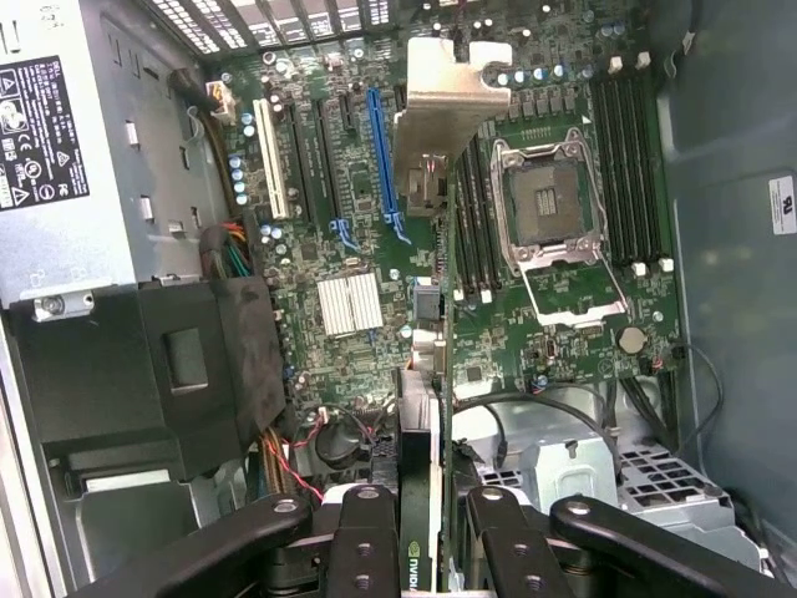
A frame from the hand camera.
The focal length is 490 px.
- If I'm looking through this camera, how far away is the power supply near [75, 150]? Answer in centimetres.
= 22.6
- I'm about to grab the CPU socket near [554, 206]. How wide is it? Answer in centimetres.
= 7.9
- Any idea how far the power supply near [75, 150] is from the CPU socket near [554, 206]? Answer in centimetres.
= 30.2
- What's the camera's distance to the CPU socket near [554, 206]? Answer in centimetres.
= 36.6
